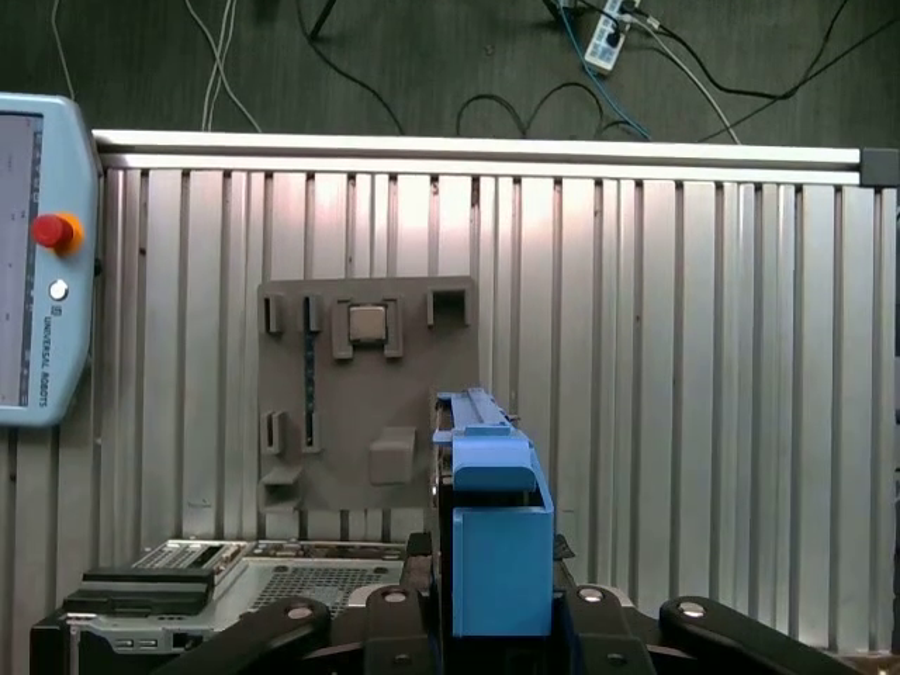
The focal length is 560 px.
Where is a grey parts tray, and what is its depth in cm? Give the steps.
Position in the image: (357, 352)
Endpoints: (367, 280), (370, 506)
Span in the image = √((370 - 367)² + (506 - 280)²) = 226 px
Actual span ≈ 21.5 cm
Depth = focal length × actual span / span in the image = 560 × 21.5 / 226 = 53.3 cm
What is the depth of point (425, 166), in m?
0.54
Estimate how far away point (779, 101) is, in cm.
141.3
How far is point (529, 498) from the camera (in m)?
0.12
